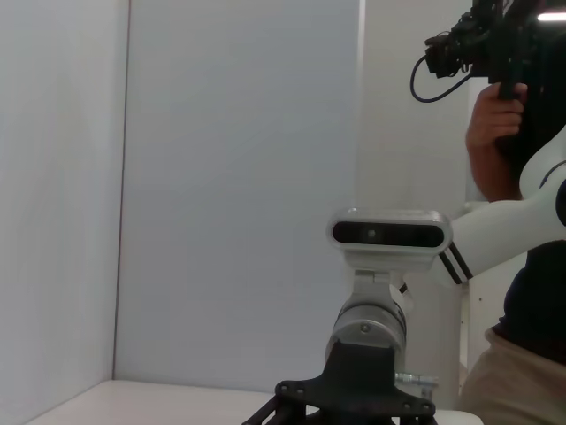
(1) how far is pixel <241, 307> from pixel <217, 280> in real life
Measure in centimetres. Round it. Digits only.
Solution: 6
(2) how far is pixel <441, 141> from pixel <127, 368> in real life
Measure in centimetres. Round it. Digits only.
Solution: 82
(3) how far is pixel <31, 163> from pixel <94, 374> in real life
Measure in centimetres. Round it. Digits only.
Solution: 35
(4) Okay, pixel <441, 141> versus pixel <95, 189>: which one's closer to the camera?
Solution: pixel <95, 189>
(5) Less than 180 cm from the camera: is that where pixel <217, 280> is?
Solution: yes
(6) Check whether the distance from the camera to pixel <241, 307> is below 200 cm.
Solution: yes
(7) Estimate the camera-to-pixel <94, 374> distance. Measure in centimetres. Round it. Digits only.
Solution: 84
